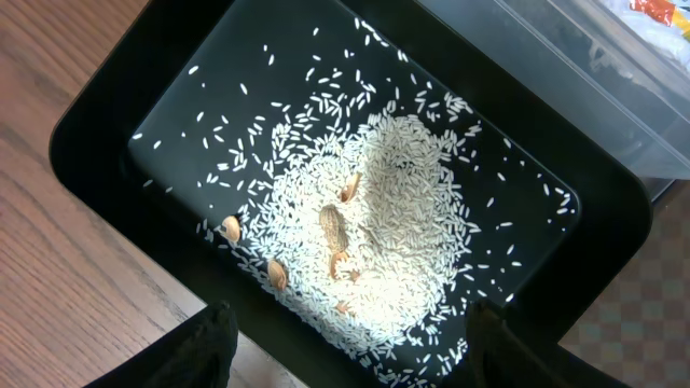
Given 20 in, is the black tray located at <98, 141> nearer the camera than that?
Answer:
Yes.
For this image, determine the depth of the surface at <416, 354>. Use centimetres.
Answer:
21.6 cm.
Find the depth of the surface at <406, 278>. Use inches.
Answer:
8.3 in.
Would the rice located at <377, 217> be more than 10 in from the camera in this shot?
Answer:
No.
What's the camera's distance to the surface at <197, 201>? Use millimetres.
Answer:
218 mm.
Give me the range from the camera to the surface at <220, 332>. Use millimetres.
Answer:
86 mm.
